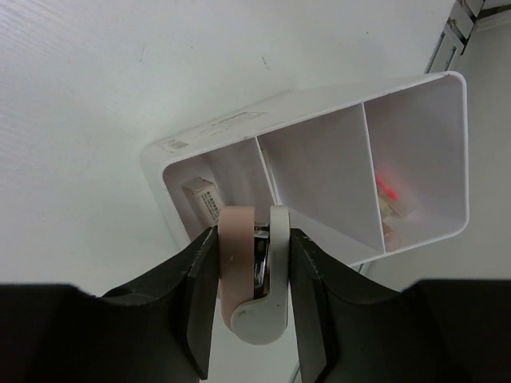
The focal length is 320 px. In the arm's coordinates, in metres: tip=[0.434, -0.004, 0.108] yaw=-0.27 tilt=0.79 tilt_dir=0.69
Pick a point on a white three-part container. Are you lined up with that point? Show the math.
White three-part container: pixel (306, 149)
Going straight down, the gripper lands at: (252, 234)
Gap right in the image ≈ 0.067 m
Gap up in the image ≈ 0.031 m
Image right, in the arm's axes = (cos(yaw), sin(yaw)) = (cos(-0.27), sin(-0.27)) = (0.964, -0.267)
Image up, in the arm's axes = (-sin(yaw), cos(yaw)) = (0.267, 0.964)
Move = gap right × image right + gap up × image up = 0.067 × (0.964, -0.267) + 0.031 × (0.267, 0.964) = (0.073, 0.012) m
New position = tip + move = (0.434, -0.004) + (0.073, 0.012) = (0.507, 0.008) m
Length of the move = √(0.073² + 0.012²) = 0.074 m
Lined up (within 0.02 m)? 0.074 ≥ 0.02, so no
